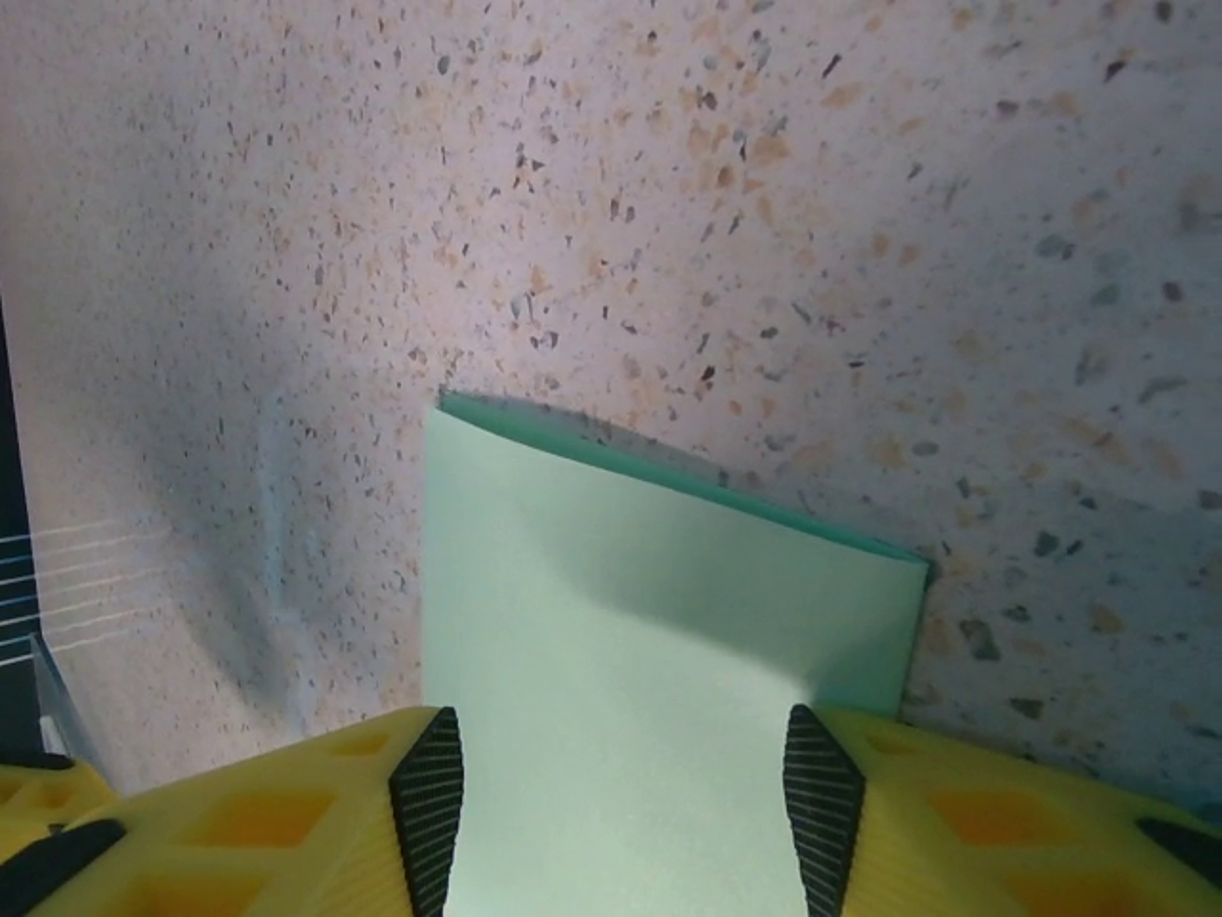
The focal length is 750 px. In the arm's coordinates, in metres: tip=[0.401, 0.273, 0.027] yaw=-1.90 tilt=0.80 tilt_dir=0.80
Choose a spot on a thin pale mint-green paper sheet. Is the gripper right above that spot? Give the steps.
Thin pale mint-green paper sheet: pixel (634, 619)
Where the gripper would land: (712, 695)
Gap right in the picture ≈ -0.015 m
Gap up in the picture ≈ 0.007 m
Picture right, in the arm's axes = (cos(yaw), sin(yaw)) = (cos(-1.90), sin(-1.90)) = (-0.323, -0.946)
Picture up, in the arm's axes = (-sin(yaw), cos(yaw)) = (0.946, -0.323)
Move = gap right × picture right + gap up × picture up = -0.015 × (-0.323, -0.946) + 0.007 × (0.946, -0.323) = (0.011, 0.012) m
New position = tip + move = (0.401, 0.273) + (0.011, 0.012) = (0.412, 0.285) m
Distance to move = √(0.011² + 0.012²) = 0.016 m
Lined up (within 0.02 m)? 0.016 < 0.02, so yes
